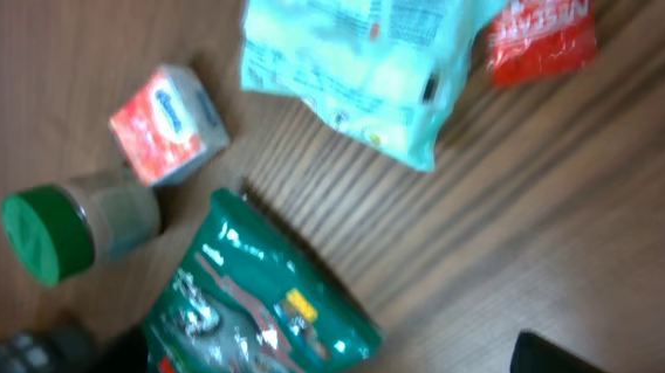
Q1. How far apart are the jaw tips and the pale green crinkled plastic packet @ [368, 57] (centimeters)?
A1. 11.3 centimeters

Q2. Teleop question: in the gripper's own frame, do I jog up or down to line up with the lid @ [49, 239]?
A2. down

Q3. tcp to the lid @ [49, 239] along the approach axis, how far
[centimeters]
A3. 13.2 centimeters

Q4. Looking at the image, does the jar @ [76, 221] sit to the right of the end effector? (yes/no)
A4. no

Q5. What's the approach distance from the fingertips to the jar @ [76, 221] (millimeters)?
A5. 147 millimeters

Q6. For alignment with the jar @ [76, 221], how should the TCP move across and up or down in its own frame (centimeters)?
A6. left by 16.6 centimeters, down by 3.8 centimeters

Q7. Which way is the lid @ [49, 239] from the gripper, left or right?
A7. left

